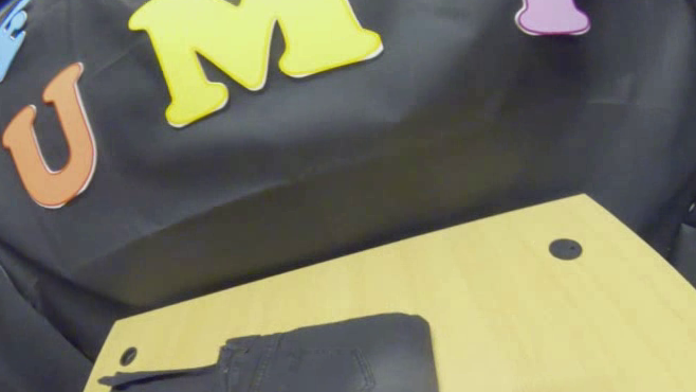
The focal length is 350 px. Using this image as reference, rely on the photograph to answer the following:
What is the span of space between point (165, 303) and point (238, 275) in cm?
22.8

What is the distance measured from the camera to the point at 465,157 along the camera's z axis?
55.0 centimetres

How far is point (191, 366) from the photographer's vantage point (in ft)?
1.53

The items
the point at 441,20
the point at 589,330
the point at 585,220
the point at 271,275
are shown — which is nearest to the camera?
the point at 589,330

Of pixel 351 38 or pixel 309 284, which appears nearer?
pixel 351 38

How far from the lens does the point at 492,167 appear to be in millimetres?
563

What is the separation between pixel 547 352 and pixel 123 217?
2.518 ft

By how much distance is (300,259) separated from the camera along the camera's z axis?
2.106 feet

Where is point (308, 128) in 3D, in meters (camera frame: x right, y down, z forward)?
(-0.061, -0.119, 0.516)

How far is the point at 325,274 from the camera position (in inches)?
23.54

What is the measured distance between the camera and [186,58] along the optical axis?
0.47 metres

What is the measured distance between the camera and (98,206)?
572mm

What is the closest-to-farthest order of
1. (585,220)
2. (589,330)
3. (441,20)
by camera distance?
(589,330) < (441,20) < (585,220)

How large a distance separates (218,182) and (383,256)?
328mm

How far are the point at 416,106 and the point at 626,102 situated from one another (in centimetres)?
44.2

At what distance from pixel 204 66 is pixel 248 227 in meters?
0.33

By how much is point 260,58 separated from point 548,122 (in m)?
0.49

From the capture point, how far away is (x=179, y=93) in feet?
1.64

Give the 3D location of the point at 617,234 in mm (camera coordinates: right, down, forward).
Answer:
(457, 45, 449)

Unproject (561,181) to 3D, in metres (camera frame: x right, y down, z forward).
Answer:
(0.412, -0.055, 0.580)

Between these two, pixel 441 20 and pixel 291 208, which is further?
pixel 291 208

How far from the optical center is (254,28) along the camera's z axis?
45.2 cm
